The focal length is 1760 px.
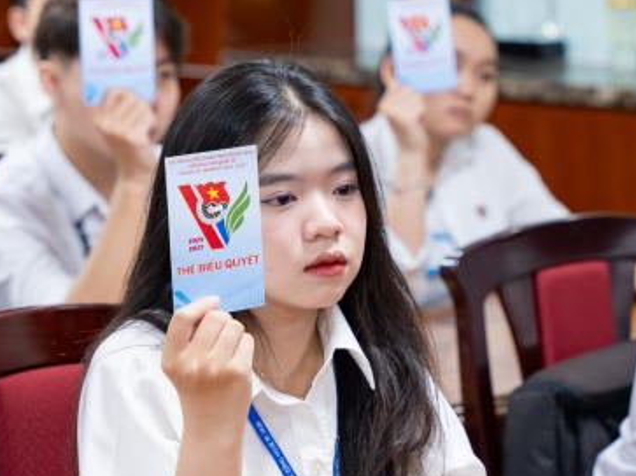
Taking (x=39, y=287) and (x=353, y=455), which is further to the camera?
(x=39, y=287)

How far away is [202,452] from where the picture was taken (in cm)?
169

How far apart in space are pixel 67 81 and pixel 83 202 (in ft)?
0.76

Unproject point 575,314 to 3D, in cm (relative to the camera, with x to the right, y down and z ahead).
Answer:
(42, 13, 288)

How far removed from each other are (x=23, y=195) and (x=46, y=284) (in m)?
0.19

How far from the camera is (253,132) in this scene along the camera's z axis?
1.96m

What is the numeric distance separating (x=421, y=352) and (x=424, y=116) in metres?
1.97

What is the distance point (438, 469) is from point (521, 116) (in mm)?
3202

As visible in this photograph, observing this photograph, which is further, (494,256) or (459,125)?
(459,125)

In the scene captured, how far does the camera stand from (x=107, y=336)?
1944 mm

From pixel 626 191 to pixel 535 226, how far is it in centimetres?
213

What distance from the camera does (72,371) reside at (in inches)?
86.2

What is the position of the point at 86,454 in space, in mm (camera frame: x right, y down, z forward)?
(-243, 228, 1862)

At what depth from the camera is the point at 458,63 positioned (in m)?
4.02

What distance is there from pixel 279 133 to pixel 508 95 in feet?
10.5

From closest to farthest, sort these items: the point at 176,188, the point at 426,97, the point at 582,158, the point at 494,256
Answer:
1. the point at 176,188
2. the point at 494,256
3. the point at 426,97
4. the point at 582,158

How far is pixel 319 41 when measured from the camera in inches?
238

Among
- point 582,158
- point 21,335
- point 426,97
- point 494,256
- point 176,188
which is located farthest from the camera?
point 582,158

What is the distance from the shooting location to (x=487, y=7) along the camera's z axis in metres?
5.74

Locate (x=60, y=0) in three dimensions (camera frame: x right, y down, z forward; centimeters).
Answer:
(-49, -45, 339)

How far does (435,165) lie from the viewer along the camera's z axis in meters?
4.11

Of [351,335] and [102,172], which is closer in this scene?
[351,335]

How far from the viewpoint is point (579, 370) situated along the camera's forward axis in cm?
267
